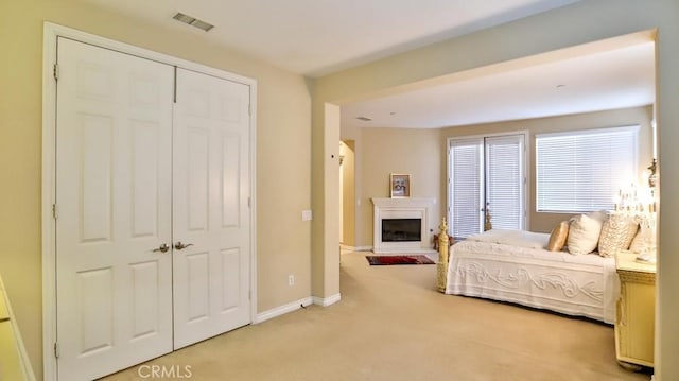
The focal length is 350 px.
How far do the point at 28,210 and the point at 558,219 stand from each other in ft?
24.7

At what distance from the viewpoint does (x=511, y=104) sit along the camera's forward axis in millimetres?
5652

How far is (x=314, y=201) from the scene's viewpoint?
4254 mm

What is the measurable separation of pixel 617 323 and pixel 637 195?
6.44 ft

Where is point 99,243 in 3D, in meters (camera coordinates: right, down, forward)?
(-1.77, 0.39, 2.60)

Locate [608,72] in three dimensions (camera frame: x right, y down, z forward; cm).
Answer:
(311, -136, 409)

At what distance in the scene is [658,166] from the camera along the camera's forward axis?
222 cm

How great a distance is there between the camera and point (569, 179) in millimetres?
6531

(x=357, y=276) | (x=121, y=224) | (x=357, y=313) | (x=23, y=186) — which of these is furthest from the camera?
(x=357, y=276)

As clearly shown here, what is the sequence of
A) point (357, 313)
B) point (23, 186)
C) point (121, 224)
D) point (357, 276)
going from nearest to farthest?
point (23, 186) < point (121, 224) < point (357, 313) < point (357, 276)

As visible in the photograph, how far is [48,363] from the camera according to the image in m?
2.37

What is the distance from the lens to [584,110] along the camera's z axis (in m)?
6.16

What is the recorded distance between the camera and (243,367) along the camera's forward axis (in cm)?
274

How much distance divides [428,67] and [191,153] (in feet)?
7.52

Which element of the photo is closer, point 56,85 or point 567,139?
point 56,85

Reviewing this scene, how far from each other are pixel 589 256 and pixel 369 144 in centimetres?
488

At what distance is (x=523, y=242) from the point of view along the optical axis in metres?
4.46

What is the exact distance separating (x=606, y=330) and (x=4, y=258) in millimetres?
4969

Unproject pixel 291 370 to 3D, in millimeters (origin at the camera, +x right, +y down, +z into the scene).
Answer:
(-368, 1377, 2695)

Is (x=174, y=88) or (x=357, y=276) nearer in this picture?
(x=174, y=88)

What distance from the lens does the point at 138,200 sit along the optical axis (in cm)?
280

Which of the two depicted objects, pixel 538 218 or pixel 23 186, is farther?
pixel 538 218

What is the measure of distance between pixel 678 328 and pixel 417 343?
5.85 feet
